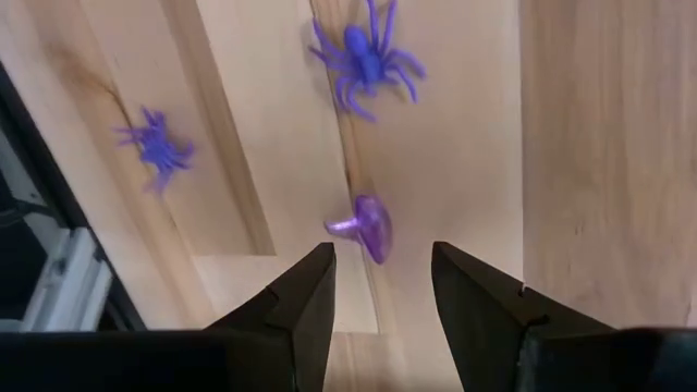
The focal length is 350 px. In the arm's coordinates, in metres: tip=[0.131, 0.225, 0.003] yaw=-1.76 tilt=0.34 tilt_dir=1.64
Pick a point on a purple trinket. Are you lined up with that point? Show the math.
Purple trinket: at (365, 227)
Spot straight below the gripper: (397, 239)
Error right in the image ≈ -0.012 m
Error up in the image ≈ 0.003 m
Image right, in the arm's axes = (cos(yaw), sin(yaw)) = (cos(-1.76), sin(-1.76)) = (-0.188, -0.982)
Image up, in the arm's axes = (-sin(yaw), cos(yaw)) = (0.982, -0.188)
Move = error right × image right + error up × image up = -0.012 × (-0.188, -0.982) + 0.003 × (0.982, -0.188) = (0.005, 0.011) m
New position = tip + move = (0.131, 0.225) + (0.005, 0.011) = (0.136, 0.236) m
Length of the move = √(0.005² + 0.011²) = 0.012 m
Lined up (within 0.02 m)? 0.012 < 0.02, so yes
